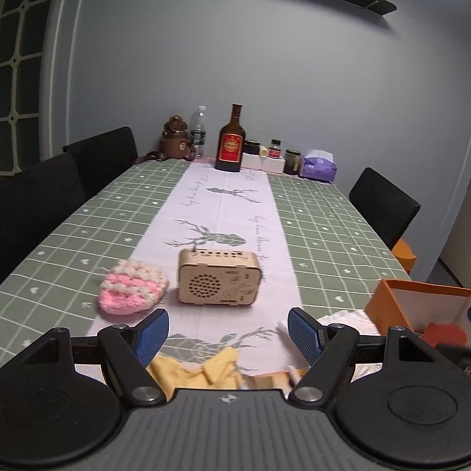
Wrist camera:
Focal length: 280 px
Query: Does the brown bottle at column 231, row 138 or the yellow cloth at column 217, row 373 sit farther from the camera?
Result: Looks like the brown bottle.
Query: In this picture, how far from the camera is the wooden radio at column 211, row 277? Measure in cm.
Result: Close to 36.8 cm.
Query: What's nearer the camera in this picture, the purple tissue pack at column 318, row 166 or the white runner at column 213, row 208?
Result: That would be the white runner.
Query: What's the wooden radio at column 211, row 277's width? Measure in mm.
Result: Probably around 77 mm.
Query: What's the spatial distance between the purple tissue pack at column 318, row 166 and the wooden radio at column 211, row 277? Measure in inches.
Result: Estimated: 34.2 in.
